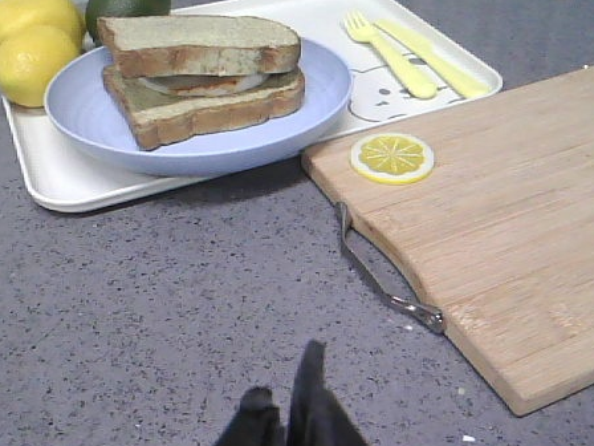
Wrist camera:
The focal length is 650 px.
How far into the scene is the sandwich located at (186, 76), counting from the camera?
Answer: 0.460 m
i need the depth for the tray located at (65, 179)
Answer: 0.454 m
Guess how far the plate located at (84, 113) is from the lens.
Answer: 0.491 m
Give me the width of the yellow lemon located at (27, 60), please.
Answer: 0.049 m
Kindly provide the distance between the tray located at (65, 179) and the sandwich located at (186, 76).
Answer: 0.111 m
